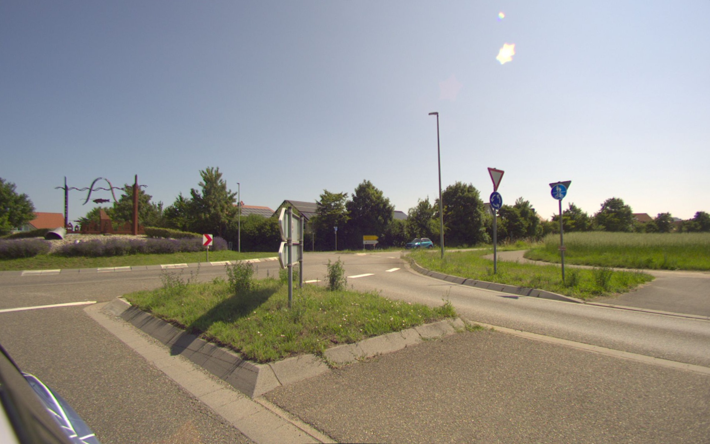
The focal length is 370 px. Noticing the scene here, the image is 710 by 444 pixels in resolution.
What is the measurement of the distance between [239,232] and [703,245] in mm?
44057

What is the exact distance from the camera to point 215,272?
44.2ft

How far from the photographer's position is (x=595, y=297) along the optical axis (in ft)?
28.1

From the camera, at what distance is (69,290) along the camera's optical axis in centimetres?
882

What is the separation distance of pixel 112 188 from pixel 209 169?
2744 cm

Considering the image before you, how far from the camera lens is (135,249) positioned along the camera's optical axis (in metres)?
17.1

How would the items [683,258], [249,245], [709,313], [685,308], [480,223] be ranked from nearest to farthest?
[709,313]
[685,308]
[683,258]
[249,245]
[480,223]

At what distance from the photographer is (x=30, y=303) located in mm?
7105

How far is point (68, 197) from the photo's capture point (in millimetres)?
22216

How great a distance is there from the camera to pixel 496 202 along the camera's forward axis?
40.0 feet

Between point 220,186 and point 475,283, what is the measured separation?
4240 cm

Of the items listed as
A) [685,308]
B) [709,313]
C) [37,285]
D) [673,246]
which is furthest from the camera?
[673,246]

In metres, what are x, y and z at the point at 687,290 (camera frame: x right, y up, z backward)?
(8.84, -1.77, -9.66)

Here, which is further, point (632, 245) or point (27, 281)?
point (632, 245)

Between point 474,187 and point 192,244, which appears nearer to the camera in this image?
point 192,244

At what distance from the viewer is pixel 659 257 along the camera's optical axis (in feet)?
53.6

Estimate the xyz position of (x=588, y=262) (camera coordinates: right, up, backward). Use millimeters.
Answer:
(11943, -2033, -18412)

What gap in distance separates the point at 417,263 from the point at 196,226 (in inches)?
1497

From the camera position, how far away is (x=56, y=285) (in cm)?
971

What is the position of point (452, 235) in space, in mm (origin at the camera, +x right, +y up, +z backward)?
(16572, -2303, -59566)

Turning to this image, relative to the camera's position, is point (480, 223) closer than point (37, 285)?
No

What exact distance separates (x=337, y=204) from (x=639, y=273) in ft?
124

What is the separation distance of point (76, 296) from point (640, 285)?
1379 centimetres
